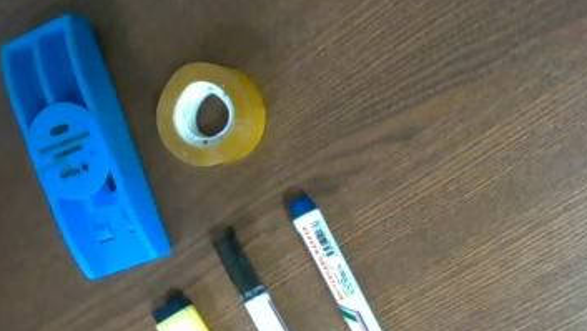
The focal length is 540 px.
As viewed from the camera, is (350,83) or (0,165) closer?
(350,83)

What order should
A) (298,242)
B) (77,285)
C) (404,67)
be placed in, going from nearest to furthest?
(404,67) < (298,242) < (77,285)

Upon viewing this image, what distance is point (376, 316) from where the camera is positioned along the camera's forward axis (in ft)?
0.963

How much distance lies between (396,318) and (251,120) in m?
0.134

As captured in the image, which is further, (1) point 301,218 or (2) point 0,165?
(2) point 0,165

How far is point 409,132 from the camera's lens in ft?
0.926

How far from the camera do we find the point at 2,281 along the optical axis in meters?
0.385

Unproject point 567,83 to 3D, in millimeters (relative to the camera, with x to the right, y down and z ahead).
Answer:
(135, -41, 253)

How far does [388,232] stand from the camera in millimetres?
289

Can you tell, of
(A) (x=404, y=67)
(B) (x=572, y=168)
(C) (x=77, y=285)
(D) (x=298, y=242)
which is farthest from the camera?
(C) (x=77, y=285)

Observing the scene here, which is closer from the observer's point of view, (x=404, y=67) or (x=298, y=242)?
(x=404, y=67)

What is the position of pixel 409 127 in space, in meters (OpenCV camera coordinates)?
(0.062, -0.020, 0.282)

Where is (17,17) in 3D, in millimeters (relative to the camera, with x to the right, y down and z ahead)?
(-165, -89, 366)

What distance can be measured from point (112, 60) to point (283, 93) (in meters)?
0.109

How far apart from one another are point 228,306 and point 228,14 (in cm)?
16.8

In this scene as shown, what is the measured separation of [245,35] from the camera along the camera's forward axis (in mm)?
312

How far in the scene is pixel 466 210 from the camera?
0.897 ft

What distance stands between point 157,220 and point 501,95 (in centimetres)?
20.7

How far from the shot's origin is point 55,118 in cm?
32.6

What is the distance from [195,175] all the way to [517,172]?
0.599ft

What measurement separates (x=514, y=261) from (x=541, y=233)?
0.066ft

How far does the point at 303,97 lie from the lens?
302 millimetres

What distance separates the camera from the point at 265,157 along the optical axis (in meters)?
0.312
